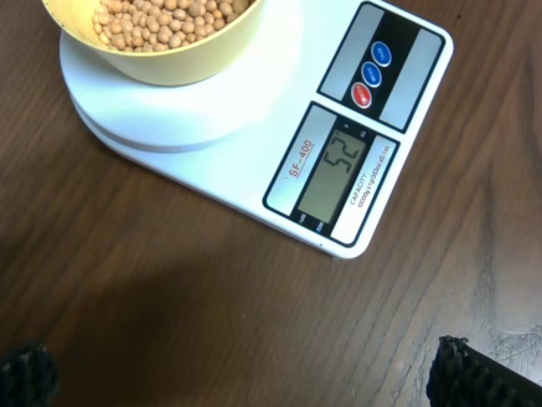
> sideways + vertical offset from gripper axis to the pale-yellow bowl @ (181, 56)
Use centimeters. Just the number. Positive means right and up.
-2.8, +6.1
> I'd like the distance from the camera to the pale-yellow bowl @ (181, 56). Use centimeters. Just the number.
17.8
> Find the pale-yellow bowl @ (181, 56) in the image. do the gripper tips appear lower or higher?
lower
